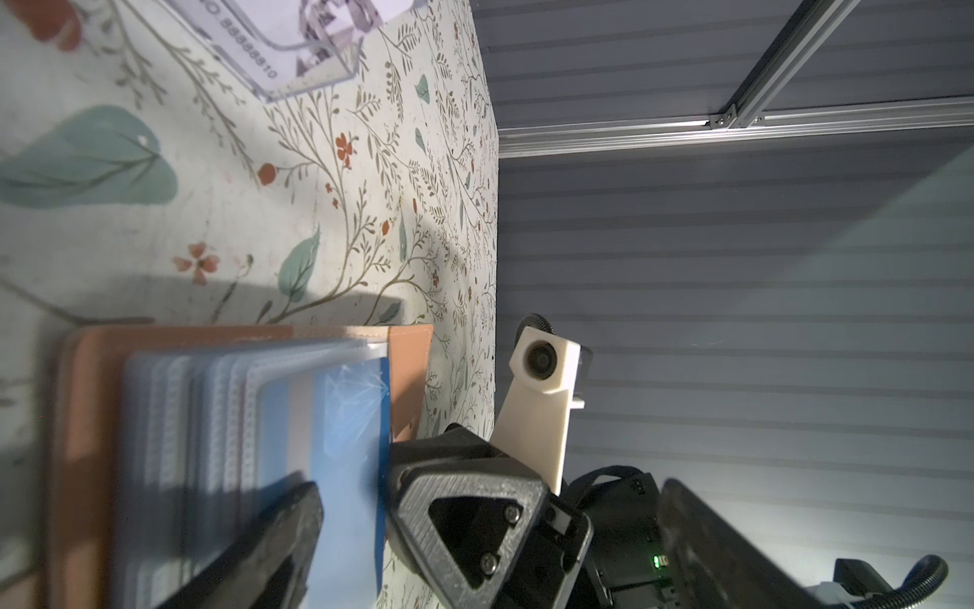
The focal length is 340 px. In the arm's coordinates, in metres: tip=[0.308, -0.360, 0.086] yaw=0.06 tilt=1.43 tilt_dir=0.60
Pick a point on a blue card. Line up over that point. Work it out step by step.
Blue card: at (343, 448)
Where the gripper would land: (245, 485)
Offset right in the image ≈ 0.010 m
Offset up in the image ≈ 0.008 m
Image right, in the arm's axes = (cos(yaw), sin(yaw)) = (cos(0.06), sin(0.06)) = (0.998, 0.060)
Image up, in the arm's axes = (-sin(yaw), cos(yaw)) = (-0.060, 0.998)
Move = offset right × image right + offset up × image up = 0.010 × (0.998, 0.060) + 0.008 × (-0.060, 0.998) = (0.010, 0.009) m
Goal = tip + move = (0.308, -0.360) + (0.010, 0.009) = (0.318, -0.351) m
Length of the move = √(0.010² + 0.009²) = 0.013 m
Lined up before moving (within 0.02 m)? 0.013 < 0.02, so yes
